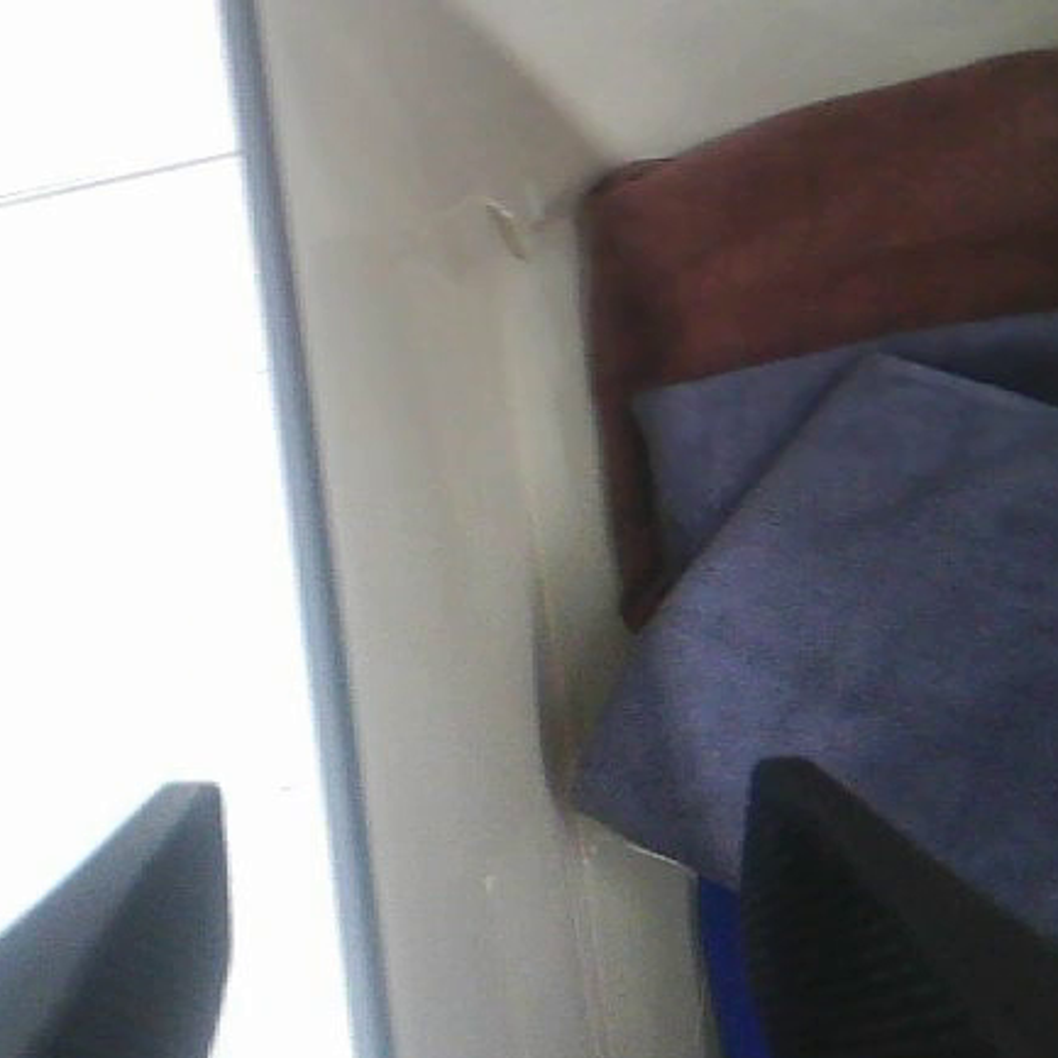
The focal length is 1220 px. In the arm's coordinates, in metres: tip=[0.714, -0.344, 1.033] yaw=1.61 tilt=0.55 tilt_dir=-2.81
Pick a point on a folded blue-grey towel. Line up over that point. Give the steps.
Folded blue-grey towel: at (956, 563)
Where the gripper would land: (591, 779)
Error right in the picture ≈ 0.102 m
Error up in the picture ≈ 0.060 m
Picture right, in the arm's axes = (cos(yaw), sin(yaw)) = (cos(1.61), sin(1.61)) = (-0.039, 0.999)
Picture up, in the arm's axes = (-sin(yaw), cos(yaw)) = (-0.999, -0.039)
Move = error right × picture right + error up × picture up = 0.102 × (-0.039, 0.999) + 0.060 × (-0.999, -0.039) = (-0.064, 0.100) m
New position = tip + move = (0.714, -0.344) + (-0.064, 0.100) = (0.650, -0.244) m
Distance to move = √((-0.064)² + 0.100²) = 0.119 m
Already lined up (within 0.02 m)? 0.119 ≥ 0.02, so no
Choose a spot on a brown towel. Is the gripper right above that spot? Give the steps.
Brown towel: at (834, 221)
Where the gripper would land: (591, 779)
Error right in the picture ≈ 0.079 m
Error up in the picture ≈ 0.173 m
Picture right, in the arm's axes = (cos(yaw), sin(yaw)) = (cos(1.61), sin(1.61)) = (-0.039, 0.999)
Picture up, in the arm's axes = (-sin(yaw), cos(yaw)) = (-0.999, -0.039)
Move = error right × picture right + error up × picture up = 0.079 × (-0.039, 0.999) + 0.173 × (-0.999, -0.039) = (-0.176, 0.072) m
New position = tip + move = (0.714, -0.344) + (-0.176, 0.072) = (0.538, -0.272) m
Distance to move = √((-0.176)² + 0.072²) = 0.190 m
Lined up (within 0.02 m)? 0.190 ≥ 0.02, so no
